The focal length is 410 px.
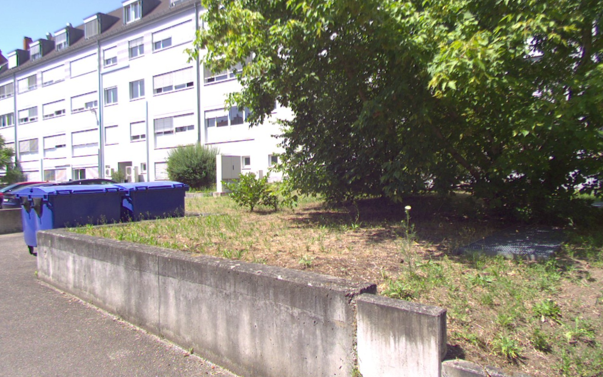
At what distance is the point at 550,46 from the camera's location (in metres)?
3.36

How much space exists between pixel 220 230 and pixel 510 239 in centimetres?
337

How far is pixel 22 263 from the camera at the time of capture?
7206 mm

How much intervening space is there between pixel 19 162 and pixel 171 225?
146ft

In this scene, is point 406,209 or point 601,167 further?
point 406,209

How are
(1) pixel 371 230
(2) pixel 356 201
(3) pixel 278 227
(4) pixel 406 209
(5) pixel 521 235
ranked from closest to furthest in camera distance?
(5) pixel 521 235
(1) pixel 371 230
(3) pixel 278 227
(2) pixel 356 201
(4) pixel 406 209

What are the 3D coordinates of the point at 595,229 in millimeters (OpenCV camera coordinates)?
(3334, 449, 4730)

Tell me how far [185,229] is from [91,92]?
109 ft

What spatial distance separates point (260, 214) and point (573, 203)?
4820 mm

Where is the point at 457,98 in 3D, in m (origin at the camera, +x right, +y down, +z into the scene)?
(1.64, -0.92, 4.30)

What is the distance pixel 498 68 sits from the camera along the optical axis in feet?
11.3

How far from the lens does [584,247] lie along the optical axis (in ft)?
12.1

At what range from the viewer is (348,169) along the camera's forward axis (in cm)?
625

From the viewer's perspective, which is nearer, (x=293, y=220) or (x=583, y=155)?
(x=583, y=155)

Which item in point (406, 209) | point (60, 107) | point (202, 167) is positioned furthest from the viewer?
point (60, 107)

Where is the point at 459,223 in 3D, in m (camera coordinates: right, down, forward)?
(2.14, 0.46, 5.59)

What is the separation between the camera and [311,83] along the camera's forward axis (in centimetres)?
580

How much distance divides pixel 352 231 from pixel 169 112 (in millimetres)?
25801

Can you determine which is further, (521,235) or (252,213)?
(252,213)

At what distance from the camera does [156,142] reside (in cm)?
2921

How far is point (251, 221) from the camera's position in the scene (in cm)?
635

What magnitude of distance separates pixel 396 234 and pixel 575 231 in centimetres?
201

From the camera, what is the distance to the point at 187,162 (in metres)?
20.1
